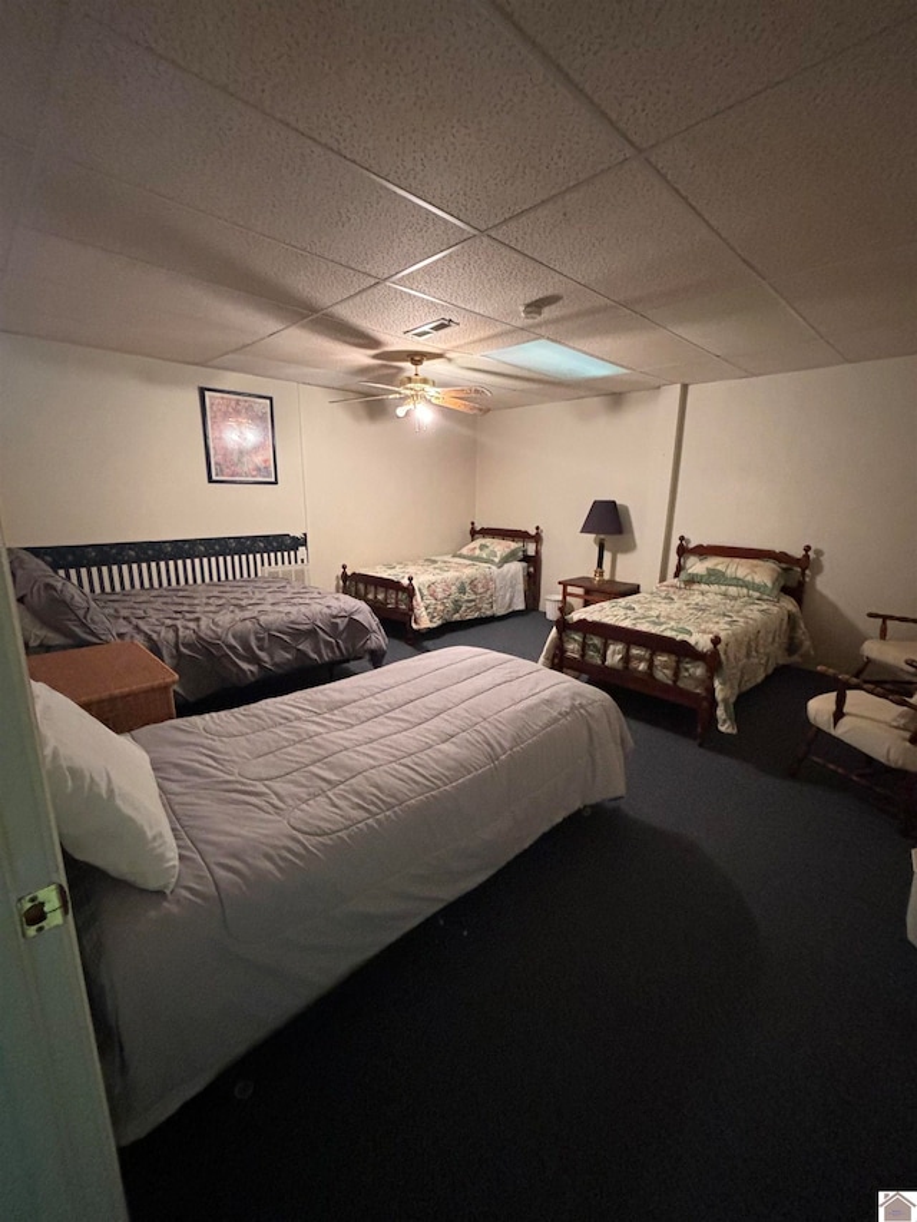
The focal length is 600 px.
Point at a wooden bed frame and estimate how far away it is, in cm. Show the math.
Position in the image: (176, 560)
Endpoints: (25, 549), (305, 555)
Apparent size = √((305 − 25)² + (555 − 549)²) = 280 px
Physical size ≈ 178.1 cm
Depth = focal length × physical size ÷ apparent size = 600 × 178.1 ÷ 280 = 381.6 cm
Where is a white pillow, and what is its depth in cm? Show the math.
Position in the image: (103, 795)
Endpoints: (33, 681), (161, 890)
Apparent size = √((161 − 33)² + (890 − 681)²) = 245 px
Physical size ≈ 47.9 cm
Depth = focal length × physical size ÷ apparent size = 600 × 47.9 ÷ 245 = 117.3 cm
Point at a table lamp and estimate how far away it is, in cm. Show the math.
Position in the image: (602, 529)
Endpoints: (598, 580), (605, 500)
Apparent size = √((605 − 598)² + (580 − 500)²) = 80 px
Physical size ≈ 59.5 cm
Depth = focal length × physical size ÷ apparent size = 600 × 59.5 ÷ 80 = 446.2 cm
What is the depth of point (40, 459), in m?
3.202
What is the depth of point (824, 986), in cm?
155.6
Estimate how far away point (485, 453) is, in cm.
549.7
